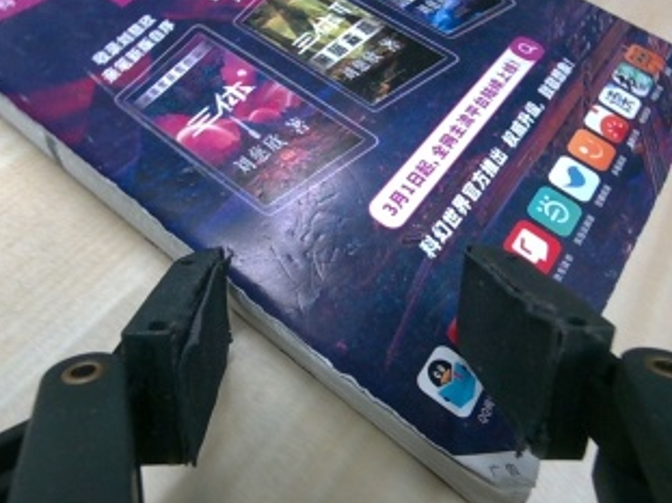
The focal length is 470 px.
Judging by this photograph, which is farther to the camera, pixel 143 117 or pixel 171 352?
pixel 143 117

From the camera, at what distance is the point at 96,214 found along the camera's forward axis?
119mm

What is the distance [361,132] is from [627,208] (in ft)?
0.254

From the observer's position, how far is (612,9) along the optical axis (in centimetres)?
20.6

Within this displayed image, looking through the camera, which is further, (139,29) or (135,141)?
(139,29)

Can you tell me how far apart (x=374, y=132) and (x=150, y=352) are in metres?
0.091

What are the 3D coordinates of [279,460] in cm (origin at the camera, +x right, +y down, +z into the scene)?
(-1.2, 4.5, 9.9)

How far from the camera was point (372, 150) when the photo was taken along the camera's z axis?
126 mm

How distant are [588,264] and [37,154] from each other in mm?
145

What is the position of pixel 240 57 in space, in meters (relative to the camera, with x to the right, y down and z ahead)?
(-0.029, -0.059, 0.140)

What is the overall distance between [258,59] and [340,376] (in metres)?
0.098

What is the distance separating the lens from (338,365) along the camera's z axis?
3.90 inches

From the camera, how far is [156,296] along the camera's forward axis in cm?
7.3

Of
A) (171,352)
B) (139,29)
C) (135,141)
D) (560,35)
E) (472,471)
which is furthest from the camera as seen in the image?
(560,35)

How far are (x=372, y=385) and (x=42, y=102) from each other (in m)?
0.110

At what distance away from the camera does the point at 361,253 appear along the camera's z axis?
10.3cm

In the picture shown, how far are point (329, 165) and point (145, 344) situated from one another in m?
0.077

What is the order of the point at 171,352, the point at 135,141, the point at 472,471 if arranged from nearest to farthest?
the point at 171,352
the point at 472,471
the point at 135,141

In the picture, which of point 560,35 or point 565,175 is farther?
point 560,35

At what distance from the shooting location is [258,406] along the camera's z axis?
0.103 metres

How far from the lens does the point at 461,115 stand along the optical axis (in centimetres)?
13.5

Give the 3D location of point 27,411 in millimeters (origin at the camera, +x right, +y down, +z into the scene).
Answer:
(-65, 34, 95)

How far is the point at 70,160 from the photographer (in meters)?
0.116
